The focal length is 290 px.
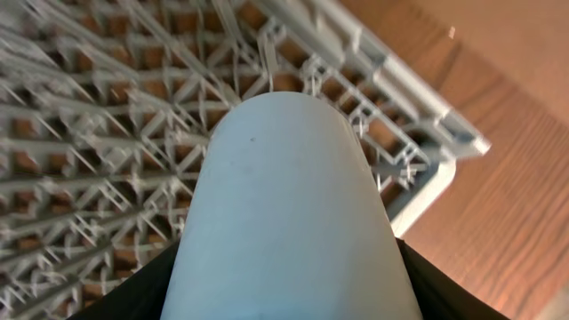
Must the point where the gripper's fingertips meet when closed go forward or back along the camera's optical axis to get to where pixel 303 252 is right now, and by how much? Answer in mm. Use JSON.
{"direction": "back", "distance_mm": 31}

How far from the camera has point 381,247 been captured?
74 mm

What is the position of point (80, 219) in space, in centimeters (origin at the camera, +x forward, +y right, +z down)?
(31.1, -21.9, 6.6)

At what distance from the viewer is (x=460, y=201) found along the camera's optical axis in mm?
324

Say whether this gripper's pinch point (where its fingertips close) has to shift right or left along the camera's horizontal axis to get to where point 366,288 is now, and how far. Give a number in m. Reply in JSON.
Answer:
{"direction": "right", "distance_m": 0.018}

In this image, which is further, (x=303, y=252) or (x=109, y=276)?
(x=109, y=276)

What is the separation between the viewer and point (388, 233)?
0.267 ft

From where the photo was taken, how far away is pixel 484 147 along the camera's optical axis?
22.3 centimetres

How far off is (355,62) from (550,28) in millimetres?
253

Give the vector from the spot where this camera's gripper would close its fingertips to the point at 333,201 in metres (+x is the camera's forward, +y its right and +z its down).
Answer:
(-0.019, 0.014, -0.024)

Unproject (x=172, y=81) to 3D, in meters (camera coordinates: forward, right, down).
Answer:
(0.313, -0.119, -0.084)

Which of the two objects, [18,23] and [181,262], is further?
[18,23]

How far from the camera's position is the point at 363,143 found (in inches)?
12.61

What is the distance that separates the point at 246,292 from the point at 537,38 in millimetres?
429

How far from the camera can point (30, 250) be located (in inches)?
12.28

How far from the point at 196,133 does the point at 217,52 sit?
9.0 cm

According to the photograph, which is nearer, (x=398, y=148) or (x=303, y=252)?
(x=303, y=252)

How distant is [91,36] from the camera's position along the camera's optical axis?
1.042 ft

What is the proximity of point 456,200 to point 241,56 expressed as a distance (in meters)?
0.287

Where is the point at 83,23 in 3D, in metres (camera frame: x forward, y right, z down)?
(0.319, -0.222, -0.151)

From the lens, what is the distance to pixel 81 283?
0.314 m

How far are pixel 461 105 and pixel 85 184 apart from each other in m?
0.424

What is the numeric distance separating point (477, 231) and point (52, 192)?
18.93 inches

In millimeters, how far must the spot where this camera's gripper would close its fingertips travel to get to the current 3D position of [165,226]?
261

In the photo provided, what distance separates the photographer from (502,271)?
32.4 centimetres
